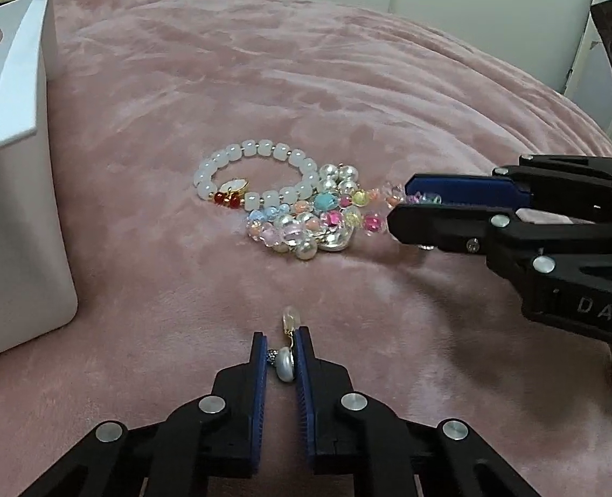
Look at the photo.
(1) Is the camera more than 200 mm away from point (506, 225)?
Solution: no
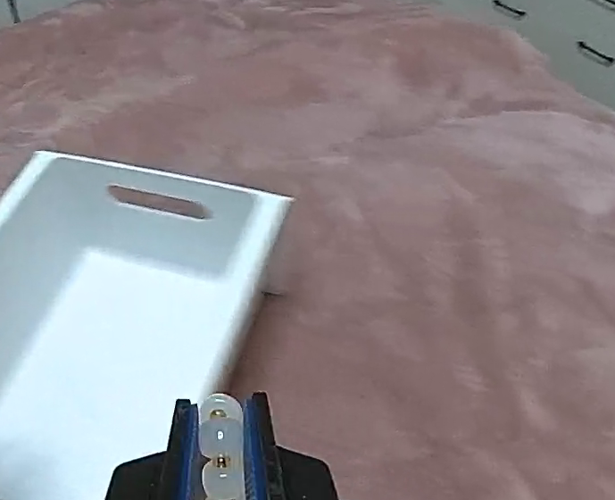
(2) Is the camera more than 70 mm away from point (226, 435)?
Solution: yes
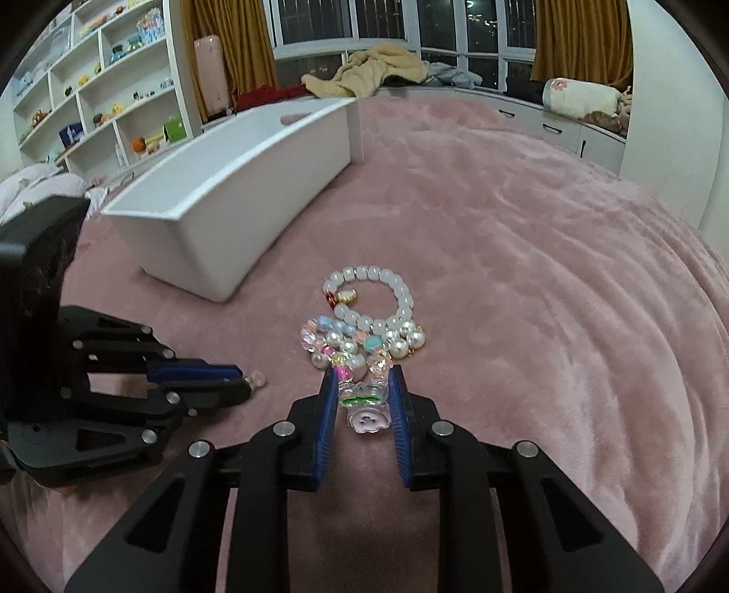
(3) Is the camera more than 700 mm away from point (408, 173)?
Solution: no
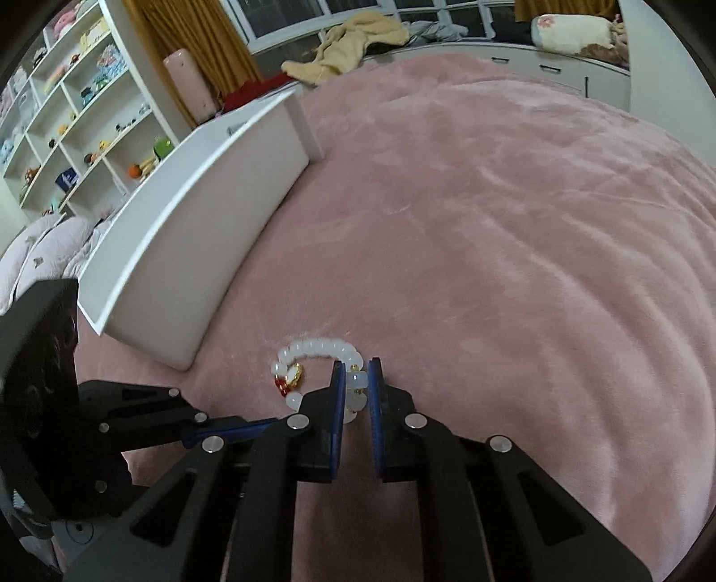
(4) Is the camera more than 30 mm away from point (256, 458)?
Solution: yes
